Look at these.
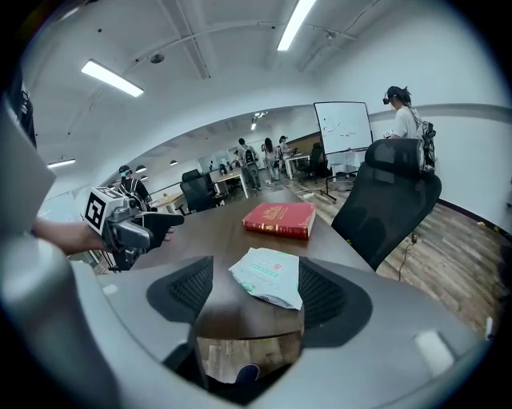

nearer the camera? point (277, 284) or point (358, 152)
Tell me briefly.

Point (277, 284) is the nearer one.

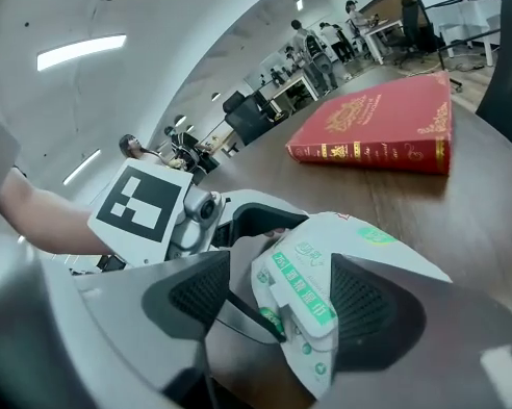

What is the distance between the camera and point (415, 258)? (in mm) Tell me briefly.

About 75 millimeters from the camera.

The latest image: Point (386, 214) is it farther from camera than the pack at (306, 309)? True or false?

True.

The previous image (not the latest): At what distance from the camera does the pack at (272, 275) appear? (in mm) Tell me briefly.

Approximately 240 millimeters.

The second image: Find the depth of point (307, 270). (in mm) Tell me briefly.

The camera is 133 millimeters from point (307, 270).

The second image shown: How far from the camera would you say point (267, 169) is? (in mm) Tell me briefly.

Maybe 434 millimeters.

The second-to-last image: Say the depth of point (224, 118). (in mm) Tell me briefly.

Estimated at 2606 millimeters.

